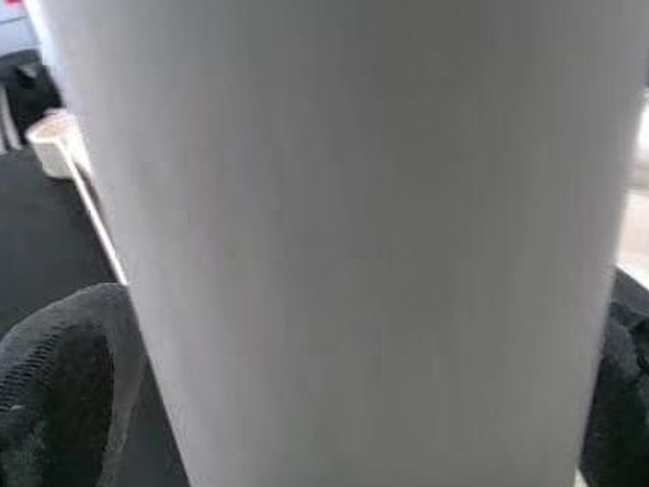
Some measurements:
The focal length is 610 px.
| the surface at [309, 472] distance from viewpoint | 6 centimeters. |
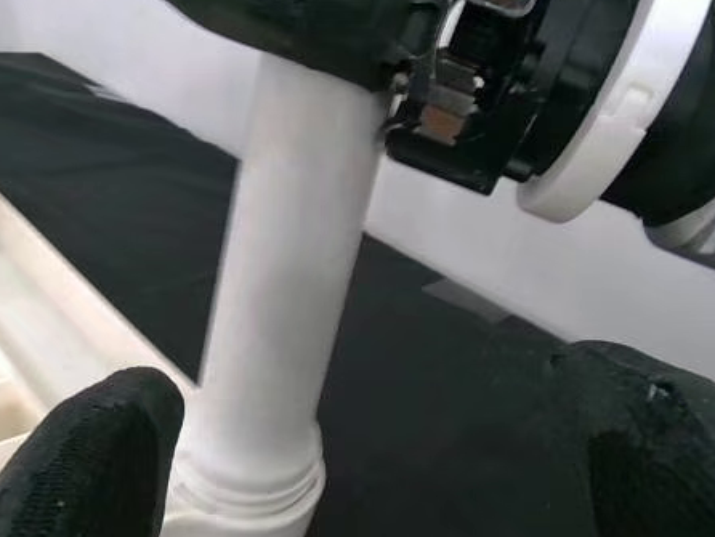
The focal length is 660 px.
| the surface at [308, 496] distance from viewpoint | 23 centimeters. |
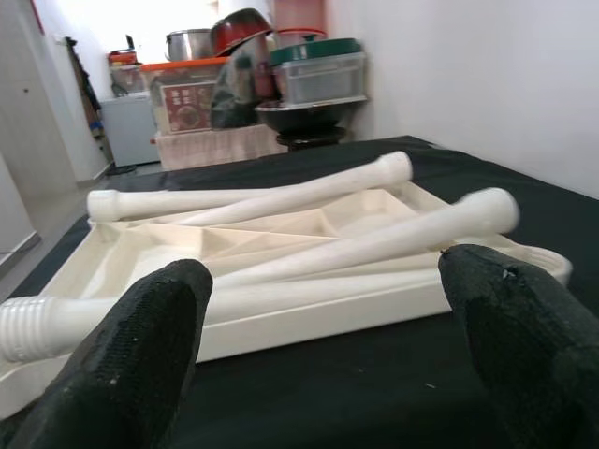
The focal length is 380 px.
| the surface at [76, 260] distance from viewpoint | 47 centimeters. |
